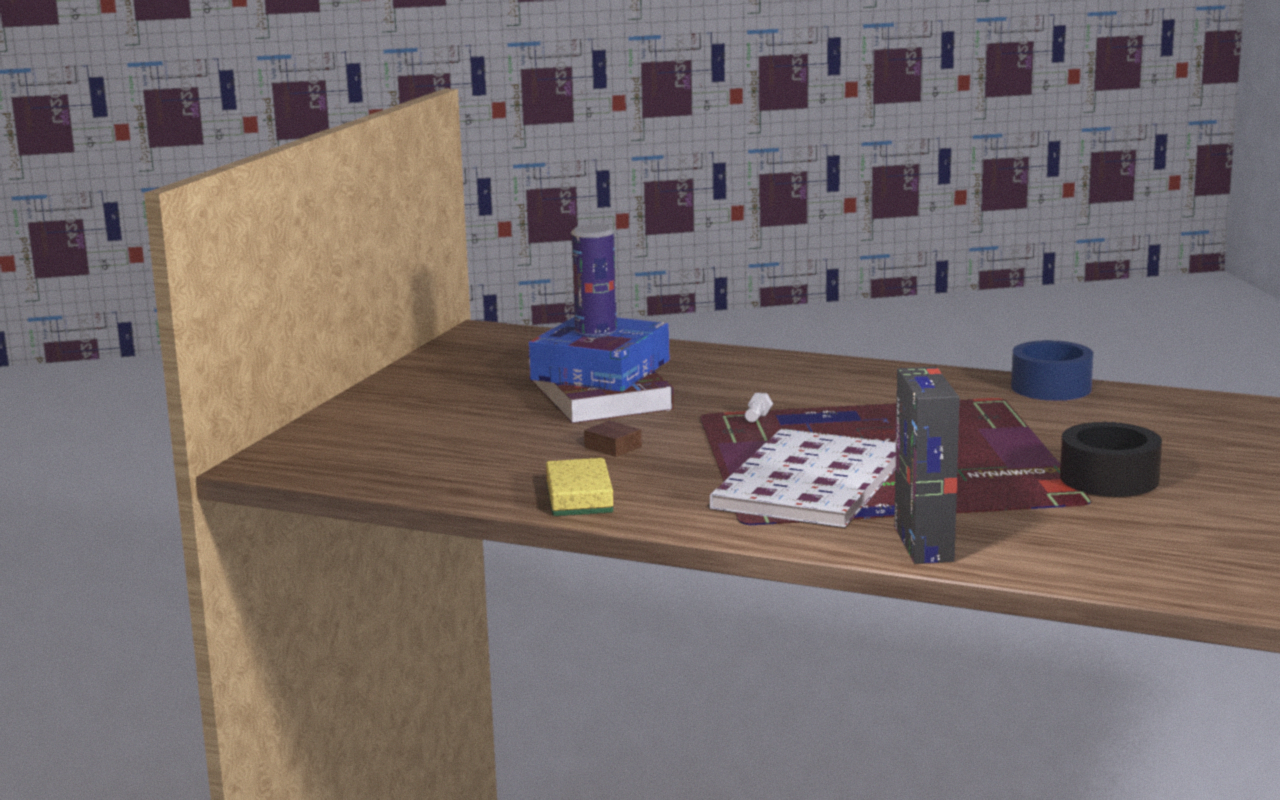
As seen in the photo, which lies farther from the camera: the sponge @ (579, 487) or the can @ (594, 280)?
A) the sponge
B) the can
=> B
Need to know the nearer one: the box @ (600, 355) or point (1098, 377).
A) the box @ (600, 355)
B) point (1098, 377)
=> A
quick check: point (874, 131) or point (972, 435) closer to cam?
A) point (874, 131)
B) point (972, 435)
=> B
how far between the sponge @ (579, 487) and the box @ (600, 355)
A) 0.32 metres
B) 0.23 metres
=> A
